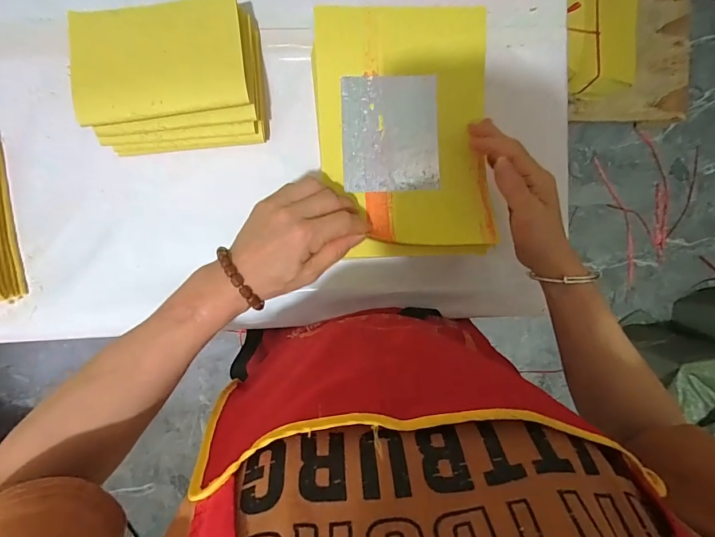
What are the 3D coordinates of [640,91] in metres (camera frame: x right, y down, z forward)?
(0.950, -0.594, 1.266)

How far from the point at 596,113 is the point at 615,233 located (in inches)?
17.17

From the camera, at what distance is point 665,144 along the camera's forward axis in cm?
132.4

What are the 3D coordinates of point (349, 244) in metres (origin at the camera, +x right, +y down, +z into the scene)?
(-0.006, -0.020, 0.321)

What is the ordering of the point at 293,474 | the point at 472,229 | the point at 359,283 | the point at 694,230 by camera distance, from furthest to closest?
the point at 694,230 > the point at 359,283 > the point at 472,229 > the point at 293,474

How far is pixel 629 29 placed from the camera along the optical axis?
1.008m

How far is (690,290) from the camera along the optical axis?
1.416 meters

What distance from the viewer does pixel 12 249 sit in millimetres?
423

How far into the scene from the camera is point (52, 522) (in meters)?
0.196

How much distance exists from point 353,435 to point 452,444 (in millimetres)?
47

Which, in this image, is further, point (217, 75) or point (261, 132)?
point (261, 132)

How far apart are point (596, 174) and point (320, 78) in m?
1.340

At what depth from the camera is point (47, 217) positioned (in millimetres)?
427

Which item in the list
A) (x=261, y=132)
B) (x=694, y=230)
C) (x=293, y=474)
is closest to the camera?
(x=293, y=474)

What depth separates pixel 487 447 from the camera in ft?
0.591

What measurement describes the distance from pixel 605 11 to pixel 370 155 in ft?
3.623

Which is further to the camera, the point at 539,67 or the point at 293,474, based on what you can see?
the point at 539,67

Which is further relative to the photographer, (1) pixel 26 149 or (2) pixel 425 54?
(1) pixel 26 149

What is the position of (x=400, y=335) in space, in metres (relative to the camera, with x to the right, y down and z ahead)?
(0.034, 0.053, 0.306)

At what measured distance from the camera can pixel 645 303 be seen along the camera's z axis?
55.90 inches

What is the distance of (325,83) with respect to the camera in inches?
13.85

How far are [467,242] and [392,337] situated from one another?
10.7 centimetres

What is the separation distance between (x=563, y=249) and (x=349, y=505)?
0.868 ft
